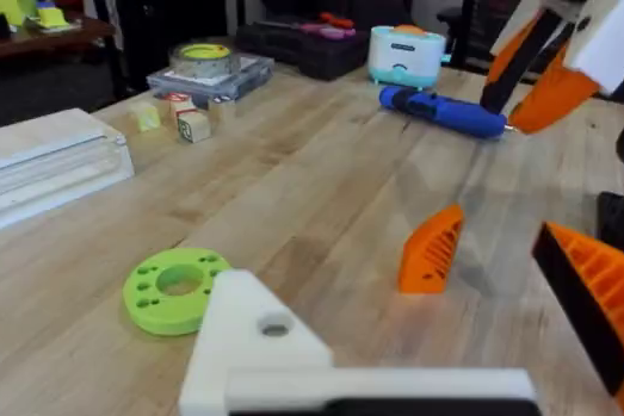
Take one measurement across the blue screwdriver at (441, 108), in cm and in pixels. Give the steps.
Real span ~ 20.3 cm
Edge pixels: (382, 89), (504, 129)
Apparent span = sqrt((504 - 382)**2 + (129 - 89)**2) = 128 px
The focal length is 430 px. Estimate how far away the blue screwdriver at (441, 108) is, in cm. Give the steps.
Depth = focal length * real span / apparent span = 430 * 20.3 / 128 = 68.2 cm
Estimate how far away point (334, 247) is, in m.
0.439
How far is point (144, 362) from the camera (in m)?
0.321
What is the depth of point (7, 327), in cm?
33.9
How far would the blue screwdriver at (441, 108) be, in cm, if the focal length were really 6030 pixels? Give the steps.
Depth = focal length * real span / apparent span = 6030 * 20.3 / 128 = 956.3 cm
